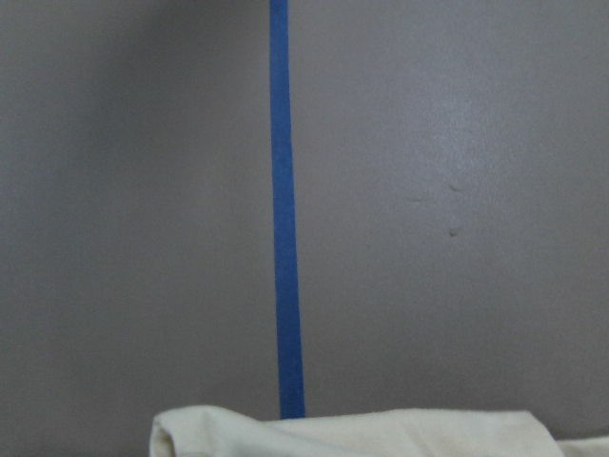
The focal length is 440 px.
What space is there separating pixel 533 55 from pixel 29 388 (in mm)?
278

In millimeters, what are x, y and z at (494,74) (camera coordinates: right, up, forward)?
(93, 75, 217)

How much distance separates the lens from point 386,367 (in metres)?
0.175

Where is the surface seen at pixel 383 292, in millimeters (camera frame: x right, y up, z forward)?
(33, -28, 186)

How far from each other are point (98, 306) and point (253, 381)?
3.03 inches

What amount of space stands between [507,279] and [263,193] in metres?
0.113

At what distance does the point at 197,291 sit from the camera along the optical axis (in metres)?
0.192

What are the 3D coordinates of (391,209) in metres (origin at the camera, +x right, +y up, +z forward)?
(0.039, 0.008, 0.198)

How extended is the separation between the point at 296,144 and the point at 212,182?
4.4 cm

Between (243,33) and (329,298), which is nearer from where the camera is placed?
(329,298)

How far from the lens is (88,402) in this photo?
181 millimetres

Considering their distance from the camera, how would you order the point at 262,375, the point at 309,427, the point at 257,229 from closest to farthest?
the point at 309,427 → the point at 262,375 → the point at 257,229

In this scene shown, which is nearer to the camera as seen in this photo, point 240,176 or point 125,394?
point 125,394

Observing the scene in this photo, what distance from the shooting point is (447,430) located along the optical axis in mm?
154

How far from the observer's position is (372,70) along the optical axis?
0.223 m

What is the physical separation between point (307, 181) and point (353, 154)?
0.025 metres

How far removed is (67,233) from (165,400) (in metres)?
0.091

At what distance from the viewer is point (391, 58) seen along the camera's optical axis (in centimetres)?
22.5

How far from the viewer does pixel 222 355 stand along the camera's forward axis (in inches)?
7.20

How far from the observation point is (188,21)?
0.242 meters

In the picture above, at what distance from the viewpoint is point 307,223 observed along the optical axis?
0.199m

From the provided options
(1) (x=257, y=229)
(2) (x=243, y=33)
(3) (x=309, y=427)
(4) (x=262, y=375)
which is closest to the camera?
(3) (x=309, y=427)
